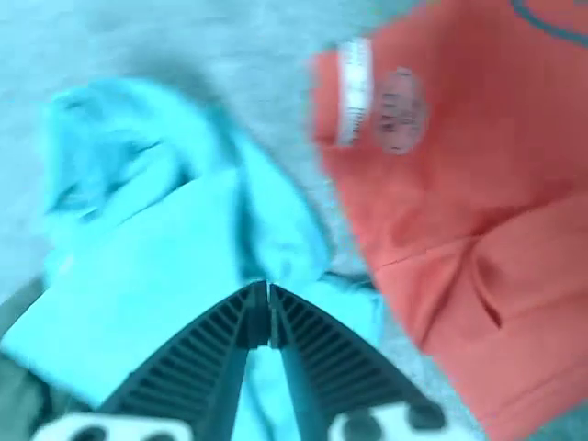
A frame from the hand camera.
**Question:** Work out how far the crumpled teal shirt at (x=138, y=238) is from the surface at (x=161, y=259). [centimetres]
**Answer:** 1.6 cm

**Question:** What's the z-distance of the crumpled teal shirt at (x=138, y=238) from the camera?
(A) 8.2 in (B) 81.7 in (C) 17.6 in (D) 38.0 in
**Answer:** (A) 8.2 in

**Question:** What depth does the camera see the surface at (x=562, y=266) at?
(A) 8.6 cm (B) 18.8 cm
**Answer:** (B) 18.8 cm

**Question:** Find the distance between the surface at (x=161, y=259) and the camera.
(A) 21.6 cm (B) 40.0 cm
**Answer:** (A) 21.6 cm

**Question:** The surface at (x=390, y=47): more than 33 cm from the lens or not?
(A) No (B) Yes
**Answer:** (A) No

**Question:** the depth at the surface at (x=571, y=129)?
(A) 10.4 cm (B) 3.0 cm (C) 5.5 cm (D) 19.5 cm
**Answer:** (D) 19.5 cm

